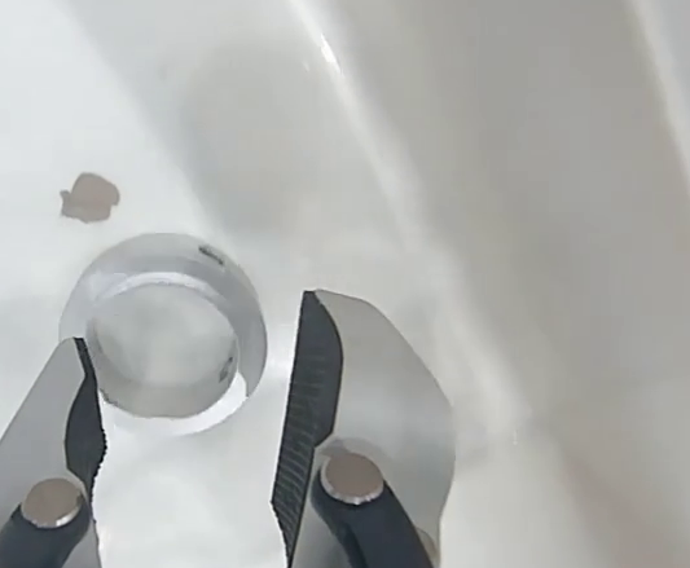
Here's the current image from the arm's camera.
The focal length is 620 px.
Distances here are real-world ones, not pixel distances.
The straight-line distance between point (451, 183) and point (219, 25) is 6.5 cm.
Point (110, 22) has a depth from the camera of 12.8 cm.
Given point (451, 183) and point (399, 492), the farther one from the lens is point (451, 183).
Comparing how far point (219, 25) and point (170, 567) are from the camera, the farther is point (170, 567).
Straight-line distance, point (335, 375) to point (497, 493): 11.8 cm.
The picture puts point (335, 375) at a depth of 10.2 cm.
